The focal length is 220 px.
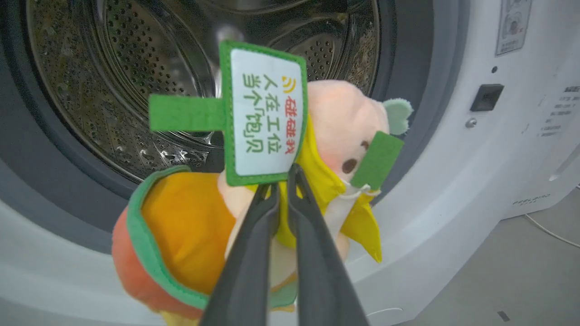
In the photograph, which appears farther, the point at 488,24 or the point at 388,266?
the point at 388,266

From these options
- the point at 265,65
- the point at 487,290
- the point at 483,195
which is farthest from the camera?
the point at 487,290

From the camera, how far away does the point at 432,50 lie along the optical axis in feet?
0.464

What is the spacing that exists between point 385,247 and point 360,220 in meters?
0.153

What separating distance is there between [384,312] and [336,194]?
0.365 meters

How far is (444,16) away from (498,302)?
666mm

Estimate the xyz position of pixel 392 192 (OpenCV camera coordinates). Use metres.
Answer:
(0.101, 0.035, 0.217)

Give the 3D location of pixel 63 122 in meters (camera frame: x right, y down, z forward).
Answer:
(-0.213, -0.033, 0.202)

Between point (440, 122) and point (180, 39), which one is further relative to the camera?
point (180, 39)

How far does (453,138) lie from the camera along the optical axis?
0.190 m

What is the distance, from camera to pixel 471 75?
159 millimetres

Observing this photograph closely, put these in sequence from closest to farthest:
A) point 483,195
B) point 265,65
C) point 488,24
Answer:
point 265,65 → point 488,24 → point 483,195

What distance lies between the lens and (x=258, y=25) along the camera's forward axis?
1.433 ft

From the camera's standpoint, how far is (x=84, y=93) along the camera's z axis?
1.133 feet

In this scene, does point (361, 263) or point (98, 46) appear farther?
point (98, 46)

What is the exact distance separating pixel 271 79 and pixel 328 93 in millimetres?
32

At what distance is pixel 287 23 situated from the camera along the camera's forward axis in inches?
17.52

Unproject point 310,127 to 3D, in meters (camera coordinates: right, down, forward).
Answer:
(0.010, -0.013, 0.100)

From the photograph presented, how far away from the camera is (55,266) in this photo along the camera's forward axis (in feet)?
0.630

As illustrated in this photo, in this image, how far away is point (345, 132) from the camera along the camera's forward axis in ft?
0.337

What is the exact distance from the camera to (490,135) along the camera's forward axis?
0.629 feet

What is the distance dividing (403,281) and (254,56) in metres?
0.338

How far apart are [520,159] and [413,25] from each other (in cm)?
16.2
